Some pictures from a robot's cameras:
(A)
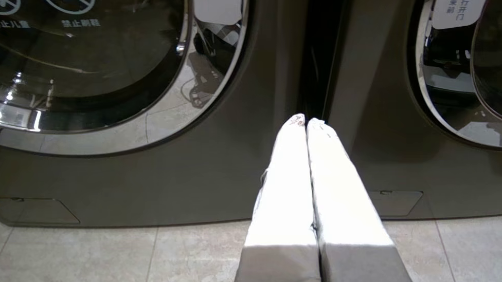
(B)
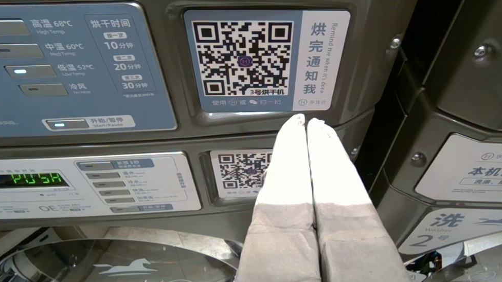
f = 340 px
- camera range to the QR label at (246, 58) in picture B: 0.235 metres.
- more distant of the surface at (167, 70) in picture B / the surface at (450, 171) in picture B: The surface at (450, 171) in picture B.
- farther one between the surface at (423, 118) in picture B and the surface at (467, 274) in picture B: The surface at (467, 274) in picture B.
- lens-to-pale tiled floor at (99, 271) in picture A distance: 0.731 metres.
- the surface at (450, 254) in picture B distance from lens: 0.518 metres.
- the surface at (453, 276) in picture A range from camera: 0.699 metres.
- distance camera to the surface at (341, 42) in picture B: 0.234 metres.
